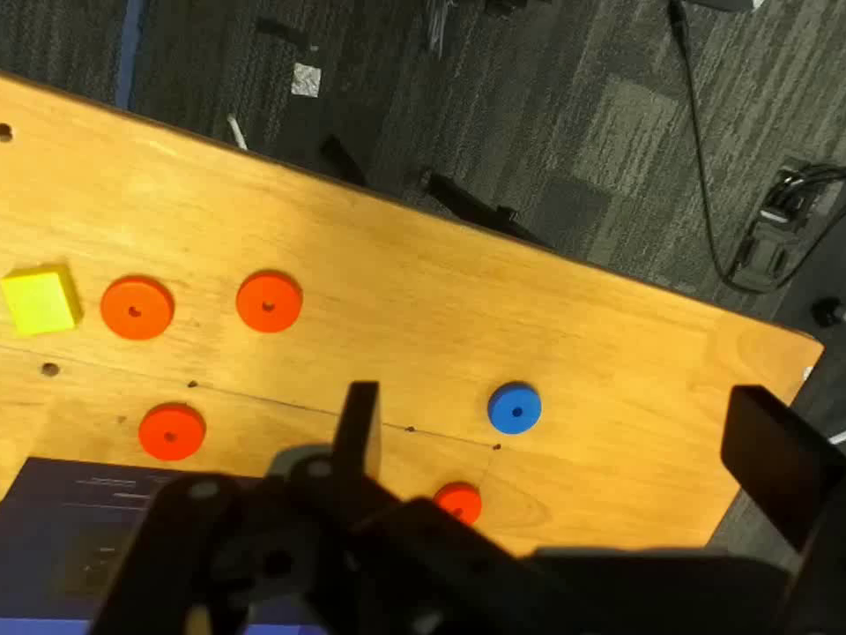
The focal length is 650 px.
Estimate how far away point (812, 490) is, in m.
0.125
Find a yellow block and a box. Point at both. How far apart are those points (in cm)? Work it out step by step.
Yellow block: at (40, 302), depth ≈ 33.8 cm
Box: at (36, 548), depth ≈ 32.9 cm
Offset across the image ≈ 12.5 cm
Depth offset = 33.8 - 32.9 = 0.9 cm
Straight-line distance = √(offset across the image² + depth offset²) = √(12.5² + 0.9²) = 12.5 cm
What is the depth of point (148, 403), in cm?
39.1
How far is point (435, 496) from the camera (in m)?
0.463
